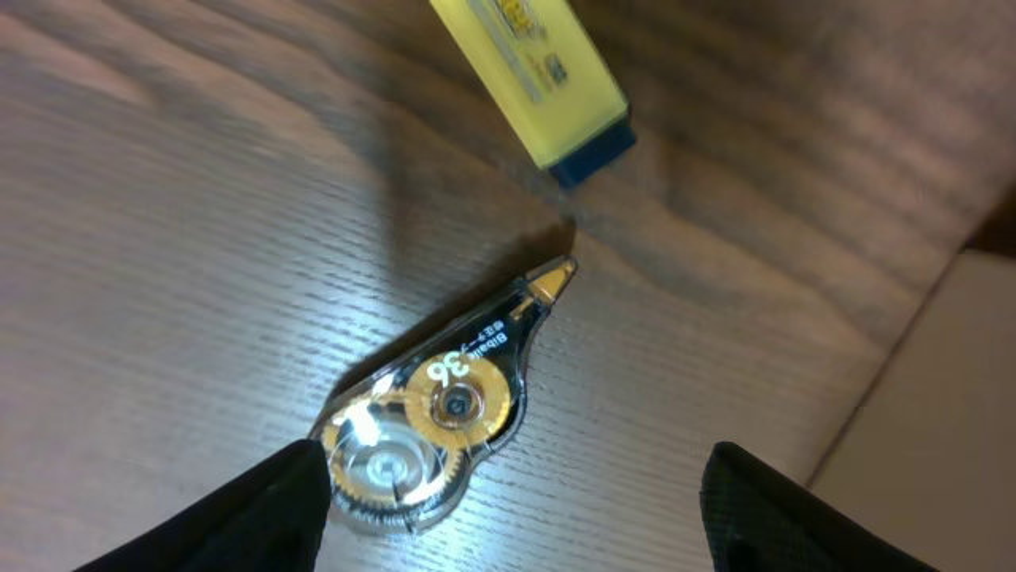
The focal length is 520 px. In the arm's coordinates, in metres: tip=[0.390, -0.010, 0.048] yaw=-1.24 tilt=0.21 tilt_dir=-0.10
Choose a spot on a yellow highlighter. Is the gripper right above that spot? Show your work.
Yellow highlighter: pixel (519, 37)
Spot straight below the gripper: (494, 369)
Gap right in the image ≈ 0.005 m
Gap up in the image ≈ 0.081 m
Image right, in the arm's axes = (cos(yaw), sin(yaw)) = (cos(-1.24), sin(-1.24)) = (0.325, -0.946)
Image up, in the arm's axes = (-sin(yaw), cos(yaw)) = (0.946, 0.325)
Move = gap right × image right + gap up × image up = 0.005 × (0.325, -0.946) + 0.081 × (0.946, 0.325) = (0.078, 0.022) m
Target = tip + move = (0.390, -0.010) + (0.078, 0.022) = (0.468, 0.012) m
Length of the move = √(0.078² + 0.022²) = 0.081 m
Lined up (within 0.02 m)? 0.081 ≥ 0.02, so no
